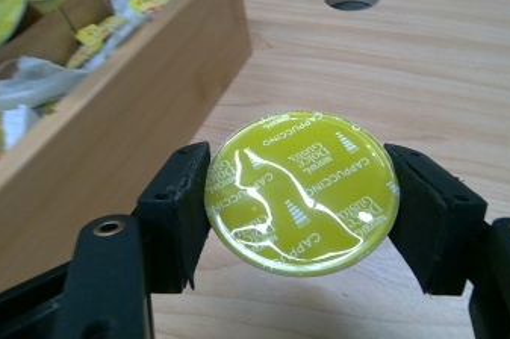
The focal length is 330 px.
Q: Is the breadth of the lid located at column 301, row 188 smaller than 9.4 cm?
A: Yes
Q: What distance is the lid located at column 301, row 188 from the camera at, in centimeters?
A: About 7.9 cm
